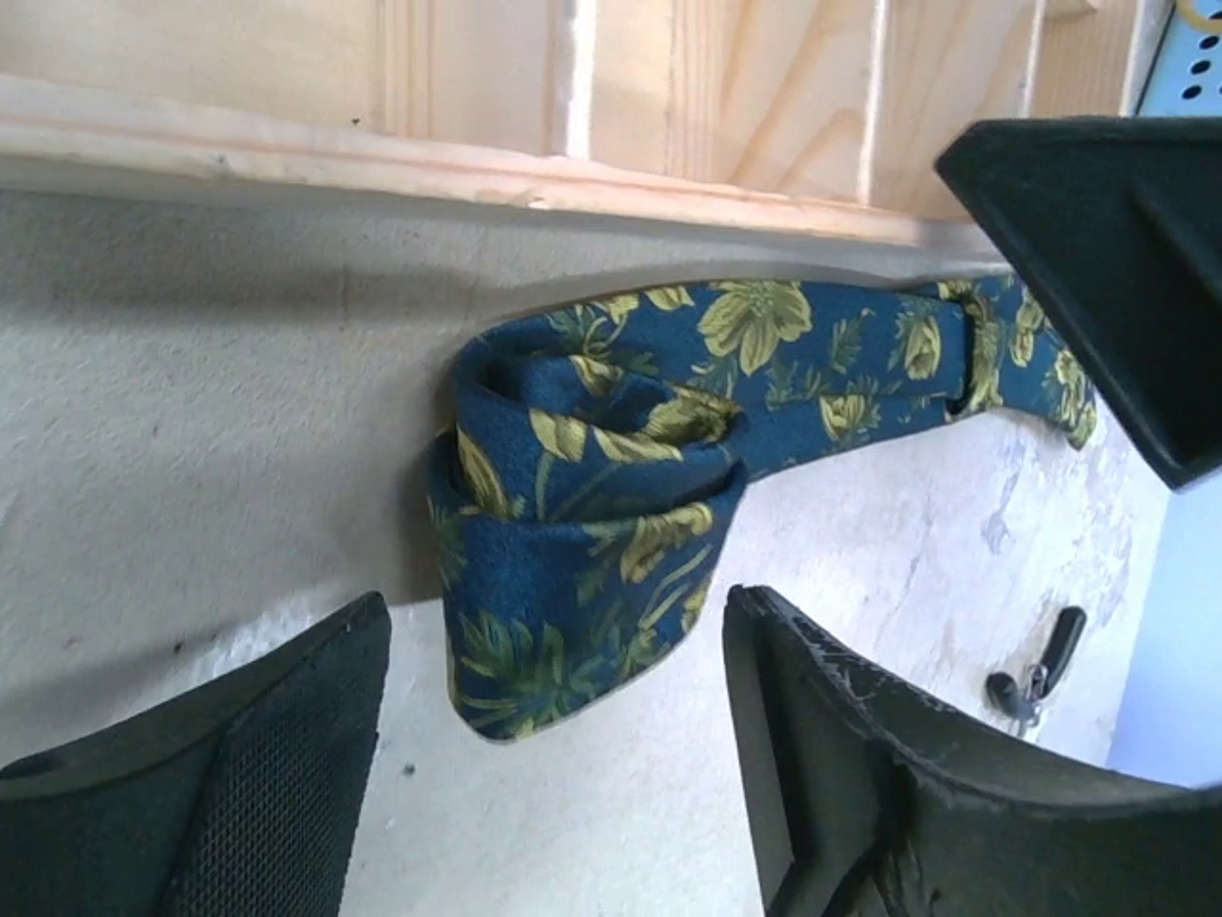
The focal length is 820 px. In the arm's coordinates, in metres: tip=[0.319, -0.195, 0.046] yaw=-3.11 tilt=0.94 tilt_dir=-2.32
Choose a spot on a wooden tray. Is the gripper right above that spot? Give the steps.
Wooden tray: pixel (373, 85)
Going straight down, the gripper lands at: (571, 605)
Error right in the image ≈ -0.013 m
Error up in the image ≈ 0.091 m
Image right, in the arm's axes = (cos(yaw), sin(yaw)) = (cos(-3.11), sin(-3.11)) = (-1.000, -0.032)
Image up, in the arm's axes = (-sin(yaw), cos(yaw)) = (0.032, -1.000)
Move = error right * image right + error up * image up = -0.013 * (-1.000, -0.032) + 0.091 * (0.032, -1.000) = (0.016, -0.091) m
New position = tip + move = (0.319, -0.195) + (0.016, -0.091) = (0.335, -0.286) m
Length of the move = sqrt(0.016^2 + (-0.091)^2) = 0.092 m
Lined up (within 0.02 m)? 0.092 >= 0.02, so no
